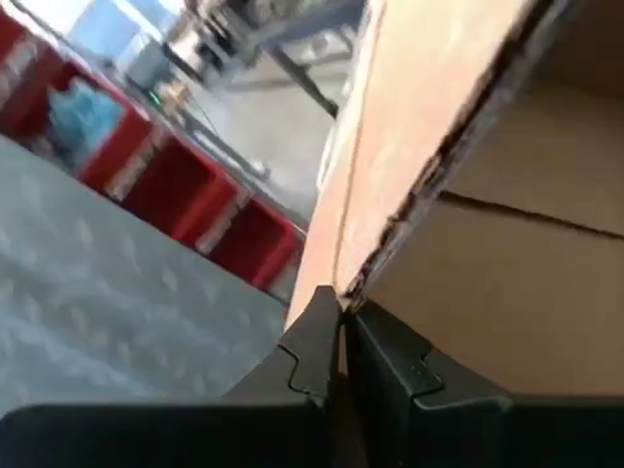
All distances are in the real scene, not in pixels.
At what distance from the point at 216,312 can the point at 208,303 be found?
0.05 m

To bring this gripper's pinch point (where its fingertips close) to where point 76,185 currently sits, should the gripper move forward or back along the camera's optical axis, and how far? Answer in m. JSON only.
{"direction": "forward", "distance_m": 1.066}

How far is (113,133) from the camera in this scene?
118.6 cm

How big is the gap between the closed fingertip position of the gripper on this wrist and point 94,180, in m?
1.28

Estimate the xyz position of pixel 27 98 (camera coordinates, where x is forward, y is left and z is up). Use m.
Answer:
(1.077, 0.739, 0.353)

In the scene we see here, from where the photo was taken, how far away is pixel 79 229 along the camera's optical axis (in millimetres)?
1225

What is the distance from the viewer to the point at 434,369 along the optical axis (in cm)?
6.5

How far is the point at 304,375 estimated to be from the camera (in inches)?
2.49

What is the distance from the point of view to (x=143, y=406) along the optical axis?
34mm

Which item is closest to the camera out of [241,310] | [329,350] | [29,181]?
[329,350]

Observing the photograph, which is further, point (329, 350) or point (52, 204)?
point (52, 204)

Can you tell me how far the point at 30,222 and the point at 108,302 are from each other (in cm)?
33.4

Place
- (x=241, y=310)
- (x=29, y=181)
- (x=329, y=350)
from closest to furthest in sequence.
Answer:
(x=329, y=350)
(x=29, y=181)
(x=241, y=310)

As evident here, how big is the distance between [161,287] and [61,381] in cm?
44.3

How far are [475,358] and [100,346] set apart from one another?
1448mm

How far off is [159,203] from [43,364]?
0.63m

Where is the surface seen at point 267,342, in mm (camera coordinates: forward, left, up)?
(1643, 177, -425)

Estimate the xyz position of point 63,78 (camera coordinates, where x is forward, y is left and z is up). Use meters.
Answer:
(1.091, 0.654, 0.408)

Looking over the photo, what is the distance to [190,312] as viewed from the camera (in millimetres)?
1469

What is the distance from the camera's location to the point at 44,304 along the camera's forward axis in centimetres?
125.9

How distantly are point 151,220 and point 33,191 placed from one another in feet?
1.09

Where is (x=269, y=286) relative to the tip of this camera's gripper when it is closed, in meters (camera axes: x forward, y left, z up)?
(1.491, 0.171, -0.180)

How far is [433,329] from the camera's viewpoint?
193 millimetres

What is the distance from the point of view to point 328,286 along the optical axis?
10.8 centimetres

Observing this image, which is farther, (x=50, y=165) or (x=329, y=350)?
(x=50, y=165)

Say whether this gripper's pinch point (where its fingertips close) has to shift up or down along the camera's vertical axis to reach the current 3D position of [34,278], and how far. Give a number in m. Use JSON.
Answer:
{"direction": "down", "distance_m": 0.112}
